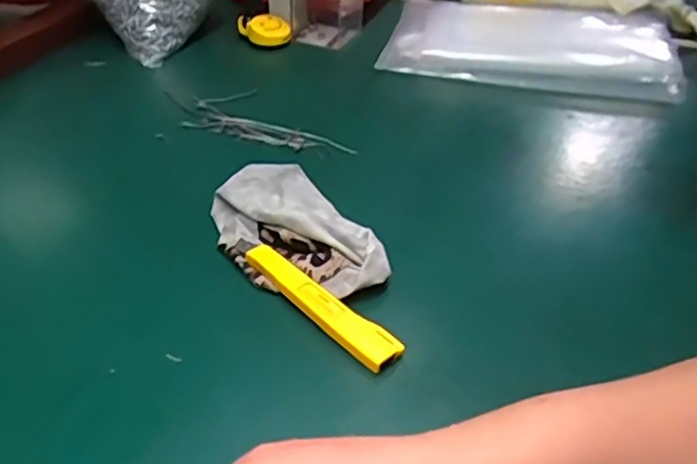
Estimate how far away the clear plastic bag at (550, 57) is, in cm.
63.8
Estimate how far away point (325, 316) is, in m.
0.361
